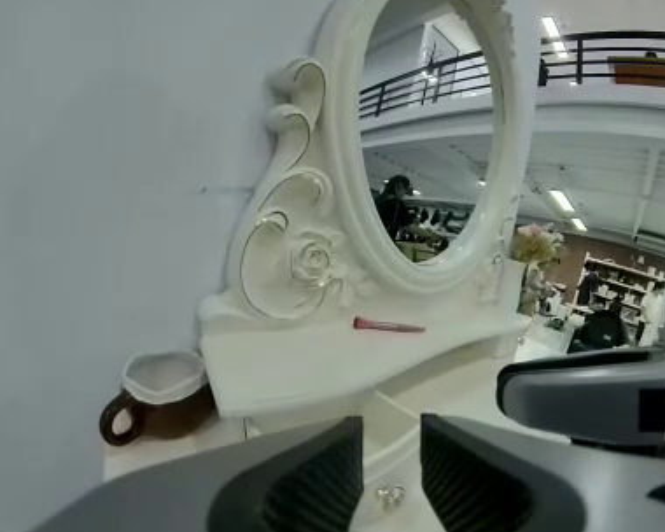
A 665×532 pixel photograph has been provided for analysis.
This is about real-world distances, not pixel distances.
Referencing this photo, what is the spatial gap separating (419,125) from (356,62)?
12.089 feet

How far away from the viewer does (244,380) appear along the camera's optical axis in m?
0.226

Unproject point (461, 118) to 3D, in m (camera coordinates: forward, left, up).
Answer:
(2.849, -1.511, 1.904)

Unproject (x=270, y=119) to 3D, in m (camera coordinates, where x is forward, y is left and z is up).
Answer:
(0.292, 0.075, 0.166)

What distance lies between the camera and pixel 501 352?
51.2cm

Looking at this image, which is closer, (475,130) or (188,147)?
(188,147)

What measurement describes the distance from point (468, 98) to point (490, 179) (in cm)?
304.1

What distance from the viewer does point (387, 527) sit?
0.528 ft

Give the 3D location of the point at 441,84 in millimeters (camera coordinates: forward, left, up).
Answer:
(3041, -1348, 2506)

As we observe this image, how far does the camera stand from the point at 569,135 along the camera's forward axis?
1889mm

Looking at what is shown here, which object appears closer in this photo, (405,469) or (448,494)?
(448,494)

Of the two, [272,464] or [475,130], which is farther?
[475,130]

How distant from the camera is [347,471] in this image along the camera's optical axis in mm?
83

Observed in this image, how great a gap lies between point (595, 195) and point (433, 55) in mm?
3436

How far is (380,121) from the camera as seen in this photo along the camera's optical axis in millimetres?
3805

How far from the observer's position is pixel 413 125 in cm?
340.8

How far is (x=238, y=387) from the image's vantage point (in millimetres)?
214

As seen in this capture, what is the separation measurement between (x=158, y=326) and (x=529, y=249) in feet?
2.836

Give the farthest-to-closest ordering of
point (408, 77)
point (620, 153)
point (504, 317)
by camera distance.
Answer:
1. point (408, 77)
2. point (620, 153)
3. point (504, 317)

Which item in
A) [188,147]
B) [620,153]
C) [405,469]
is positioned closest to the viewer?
[405,469]

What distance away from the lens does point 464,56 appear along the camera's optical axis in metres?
2.676

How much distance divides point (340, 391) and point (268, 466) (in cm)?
18.0

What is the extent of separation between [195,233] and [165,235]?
3.2 cm
